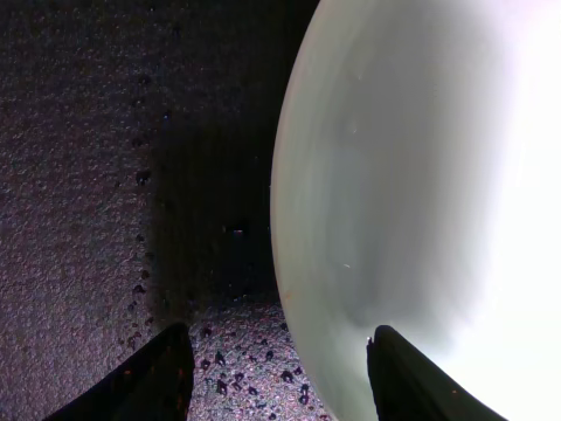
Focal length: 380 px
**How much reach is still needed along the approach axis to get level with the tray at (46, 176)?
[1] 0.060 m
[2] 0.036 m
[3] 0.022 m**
3

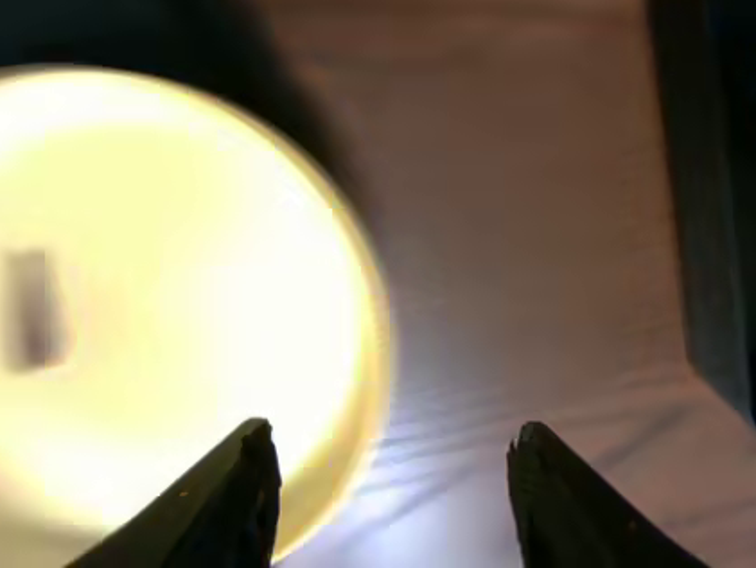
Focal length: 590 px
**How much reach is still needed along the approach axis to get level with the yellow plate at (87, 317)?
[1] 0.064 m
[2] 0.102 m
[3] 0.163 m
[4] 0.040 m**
2

